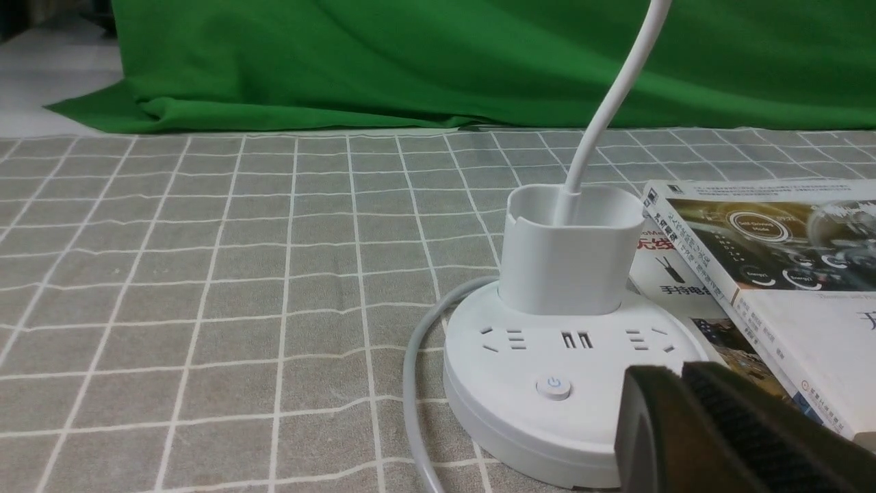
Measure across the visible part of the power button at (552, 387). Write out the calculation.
Actual size ≈ 1.6 cm
Edges: (536, 387), (571, 387)
Apparent size = 571 − 536 = 35 px
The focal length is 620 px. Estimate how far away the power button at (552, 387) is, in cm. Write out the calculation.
Depth = focal length × actual size ÷ apparent size = 620 × 1.6 ÷ 35 = 28.3 cm
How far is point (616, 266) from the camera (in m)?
0.319
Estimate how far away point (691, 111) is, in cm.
64.3
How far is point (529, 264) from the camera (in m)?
0.315
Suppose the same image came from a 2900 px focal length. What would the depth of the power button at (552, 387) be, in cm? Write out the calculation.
Depth = focal length × actual size ÷ apparent size = 2900 × 1.6 ÷ 35 = 132.6 cm
